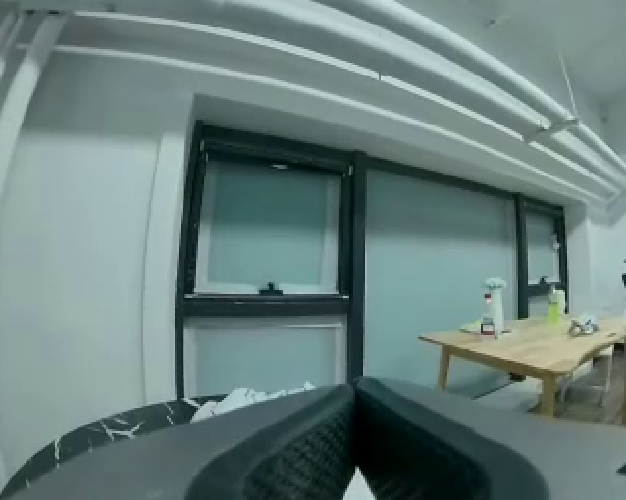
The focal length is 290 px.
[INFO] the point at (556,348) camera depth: 97 centimetres.
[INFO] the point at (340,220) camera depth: 168 centimetres.
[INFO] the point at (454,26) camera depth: 163 centimetres.
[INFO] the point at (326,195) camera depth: 167 centimetres.
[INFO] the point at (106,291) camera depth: 98 centimetres.
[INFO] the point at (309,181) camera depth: 164 centimetres.
